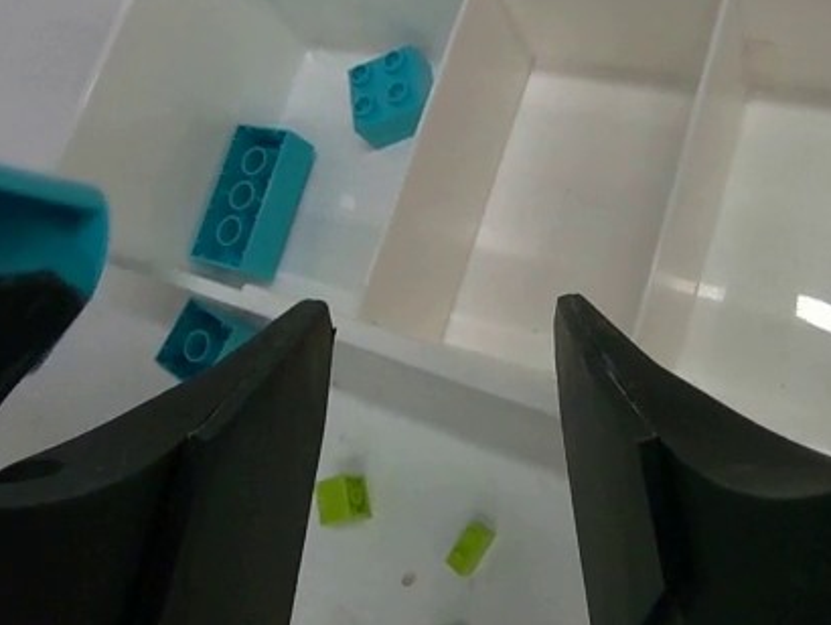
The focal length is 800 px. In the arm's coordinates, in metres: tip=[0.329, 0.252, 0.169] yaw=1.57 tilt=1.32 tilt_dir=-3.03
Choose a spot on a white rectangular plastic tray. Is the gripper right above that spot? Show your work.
White rectangular plastic tray: pixel (797, 132)
Where the gripper would land: (534, 370)
Gap right in the picture ≈ 0.069 m
Gap up in the picture ≈ 0.091 m
Picture right, in the arm's axes = (cos(yaw), sin(yaw)) = (cos(1.57), sin(1.57)) = (0.001, 1.000)
Picture up, in the arm's axes = (-sin(yaw), cos(yaw)) = (-1.000, 0.001)
Move = gap right * picture right + gap up * picture up = 0.069 * (0.001, 1.000) + 0.091 * (-1.000, 0.001) = (-0.091, 0.069) m
Target = tip + move = (0.329, 0.252) + (-0.091, 0.069) = (0.238, 0.321) m
Length of the move = sqrt((-0.091)^2 + 0.069^2) = 0.114 m
Lined up (within 0.02 m)? 0.114 >= 0.02, so no
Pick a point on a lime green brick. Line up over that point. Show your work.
Lime green brick: pixel (473, 544)
Where the gripper would land: (534, 370)
Gap right in the picture ≈ -0.055 m
Gap up in the picture ≈ -0.035 m
Picture right, in the arm's axes = (cos(yaw), sin(yaw)) = (cos(1.57), sin(1.57)) = (0.001, 1.000)
Picture up, in the arm's axes = (-sin(yaw), cos(yaw)) = (-1.000, 0.001)
Move = gap right * picture right + gap up * picture up = -0.055 * (0.001, 1.000) + (-0.035) * (-1.000, 0.001) = (0.035, -0.055) m
Target = tip + move = (0.329, 0.252) + (0.035, -0.055) = (0.364, 0.197) m
Length of the move = sqrt(0.035^2 + (-0.055)^2) = 0.065 m
Lined up before moving (within 0.02 m)? 0.065 >= 0.02, so no
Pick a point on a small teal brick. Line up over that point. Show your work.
Small teal brick: pixel (207, 335)
Where the gripper would land: (534, 370)
Gap right in the picture ≈ -0.165 m
Gap up in the picture ≈ 0.046 m
Picture right, in the arm's axes = (cos(yaw), sin(yaw)) = (cos(1.57), sin(1.57)) = (0.001, 1.000)
Picture up, in the arm's axes = (-sin(yaw), cos(yaw)) = (-1.000, 0.001)
Move = gap right * picture right + gap up * picture up = -0.165 * (0.001, 1.000) + 0.046 * (-1.000, 0.001) = (-0.046, -0.165) m
Target = tip + move = (0.329, 0.252) + (-0.046, -0.165) = (0.283, 0.087) m
Length of the move = sqrt((-0.046)^2 + (-0.165)^2) = 0.171 m
Lined up before moving (within 0.02 m)? 0.171 >= 0.02, so no
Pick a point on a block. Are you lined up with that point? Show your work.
Block: pixel (244, 234)
Where the gripper would land: (534, 370)
Gap right in the picture ≈ -0.149 m
Gap up in the picture ≈ 0.087 m
Picture right, in the arm's axes = (cos(yaw), sin(yaw)) = (cos(1.57), sin(1.57)) = (0.001, 1.000)
Picture up, in the arm's axes = (-sin(yaw), cos(yaw)) = (-1.000, 0.001)
Move = gap right * picture right + gap up * picture up = -0.149 * (0.001, 1.000) + 0.087 * (-1.000, 0.001) = (-0.087, -0.149) m
Target = tip + move = (0.329, 0.252) + (-0.087, -0.149) = (0.242, 0.103) m
Length of the move = sqrt((-0.087)^2 + (-0.149)^2) = 0.173 m
Lined up (within 0.02 m)? 0.173 >= 0.02, so no
